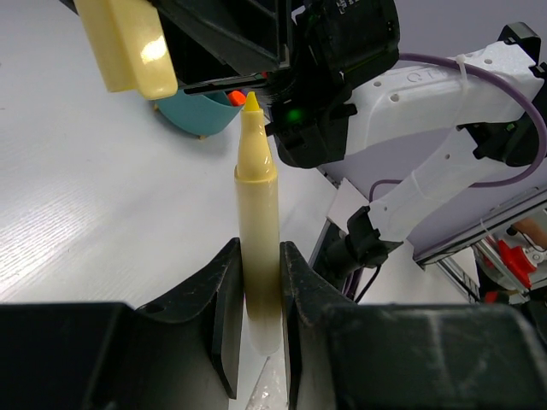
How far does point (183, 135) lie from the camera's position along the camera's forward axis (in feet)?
1.865

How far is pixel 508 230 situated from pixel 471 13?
1.103m

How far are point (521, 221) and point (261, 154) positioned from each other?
1.558m

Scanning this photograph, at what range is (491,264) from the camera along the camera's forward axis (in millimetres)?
1347

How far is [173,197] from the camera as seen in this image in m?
0.484

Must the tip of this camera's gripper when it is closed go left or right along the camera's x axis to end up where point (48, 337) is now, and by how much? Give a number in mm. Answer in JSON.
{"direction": "left", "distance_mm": 17}

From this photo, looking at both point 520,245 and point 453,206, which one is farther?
point 520,245

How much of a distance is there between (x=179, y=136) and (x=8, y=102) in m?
0.228

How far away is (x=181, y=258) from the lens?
1.442 feet

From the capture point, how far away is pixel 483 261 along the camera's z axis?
1.357 m

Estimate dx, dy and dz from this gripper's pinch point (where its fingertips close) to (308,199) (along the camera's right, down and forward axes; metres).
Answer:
(0.076, -0.038, 0.563)

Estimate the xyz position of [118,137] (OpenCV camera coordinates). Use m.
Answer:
(-0.227, -0.105, 0.478)

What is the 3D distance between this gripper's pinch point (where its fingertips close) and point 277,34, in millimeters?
99

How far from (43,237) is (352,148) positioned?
12.96 inches

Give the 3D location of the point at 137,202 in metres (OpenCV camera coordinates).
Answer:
(-0.183, -0.010, 0.440)

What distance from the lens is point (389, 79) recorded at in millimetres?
305

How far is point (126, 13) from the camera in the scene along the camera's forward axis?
9.5cm

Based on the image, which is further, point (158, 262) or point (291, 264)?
point (158, 262)

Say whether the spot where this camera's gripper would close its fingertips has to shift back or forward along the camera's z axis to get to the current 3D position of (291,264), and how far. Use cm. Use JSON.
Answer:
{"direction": "back", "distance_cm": 3.9}

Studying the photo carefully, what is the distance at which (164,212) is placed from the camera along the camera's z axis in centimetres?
46.0

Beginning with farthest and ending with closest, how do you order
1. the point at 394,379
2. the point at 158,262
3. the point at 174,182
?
the point at 174,182
the point at 158,262
the point at 394,379

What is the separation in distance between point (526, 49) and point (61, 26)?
629mm

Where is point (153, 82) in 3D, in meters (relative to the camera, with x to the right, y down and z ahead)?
(-0.037, -0.039, 0.102)

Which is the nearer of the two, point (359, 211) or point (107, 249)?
point (107, 249)

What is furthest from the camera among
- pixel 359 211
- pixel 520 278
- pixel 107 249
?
pixel 520 278

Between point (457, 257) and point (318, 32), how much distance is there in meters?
1.057

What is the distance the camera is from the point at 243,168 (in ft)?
0.359
